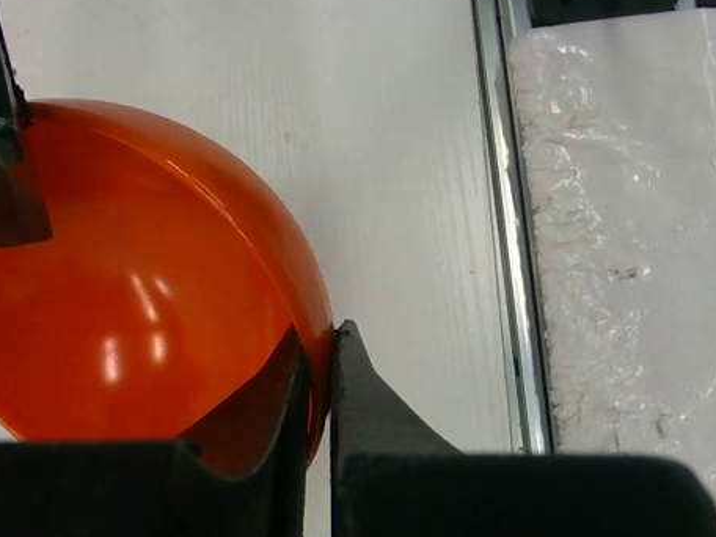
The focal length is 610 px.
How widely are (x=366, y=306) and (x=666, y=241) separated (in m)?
0.14

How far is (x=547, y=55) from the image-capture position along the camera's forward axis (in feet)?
0.96

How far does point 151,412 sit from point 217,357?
0.03 meters

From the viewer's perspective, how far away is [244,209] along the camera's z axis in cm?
12.3

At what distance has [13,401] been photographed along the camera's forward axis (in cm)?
17.0

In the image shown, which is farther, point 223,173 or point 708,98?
point 708,98

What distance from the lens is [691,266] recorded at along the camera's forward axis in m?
0.28

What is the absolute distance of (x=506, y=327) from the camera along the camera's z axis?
29.4 centimetres

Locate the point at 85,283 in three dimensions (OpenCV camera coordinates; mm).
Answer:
(-79, 4, 176)

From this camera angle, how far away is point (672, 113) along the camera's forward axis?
288mm

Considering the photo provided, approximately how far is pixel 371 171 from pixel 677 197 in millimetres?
145

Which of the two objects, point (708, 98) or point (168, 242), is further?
point (708, 98)

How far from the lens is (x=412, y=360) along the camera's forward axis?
0.30 metres

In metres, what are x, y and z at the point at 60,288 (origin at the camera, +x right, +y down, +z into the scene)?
(-0.085, 0.006, 0.174)

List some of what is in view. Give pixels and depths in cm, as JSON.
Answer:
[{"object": "orange bowl", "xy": [109, 316], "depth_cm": 17.8}]

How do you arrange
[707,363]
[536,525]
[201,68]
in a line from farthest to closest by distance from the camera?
1. [201,68]
2. [707,363]
3. [536,525]

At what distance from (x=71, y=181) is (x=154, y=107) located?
0.17m

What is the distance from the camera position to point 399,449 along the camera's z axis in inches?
2.96
